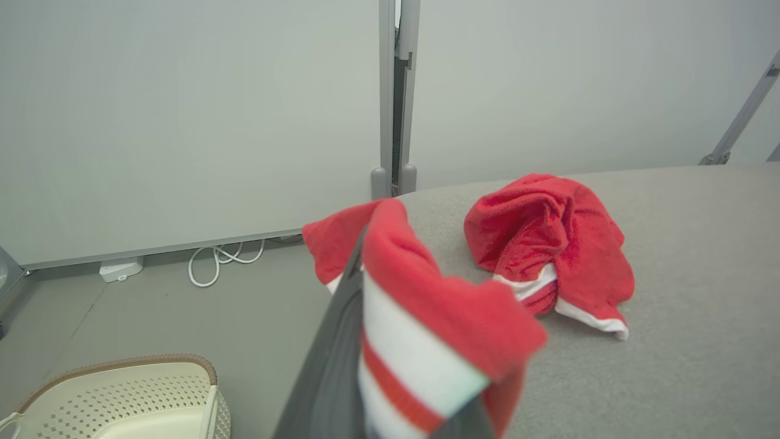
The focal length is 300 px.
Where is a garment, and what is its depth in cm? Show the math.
Pixel: (543, 232)
Edges: (465, 219), (631, 270)
Size in pixels = sqrt((631 - 465)^2 + (270 - 219)^2) = 174 px
Real size: about 15.5 cm
Distance = focal length * real size / size in pixels = 300 * 15.5 / 174 = 26.7 cm
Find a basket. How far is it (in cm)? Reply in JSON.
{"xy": [147, 397], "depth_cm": 48.1}
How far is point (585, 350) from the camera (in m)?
0.244
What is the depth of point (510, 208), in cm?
25.9
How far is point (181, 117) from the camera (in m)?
0.580
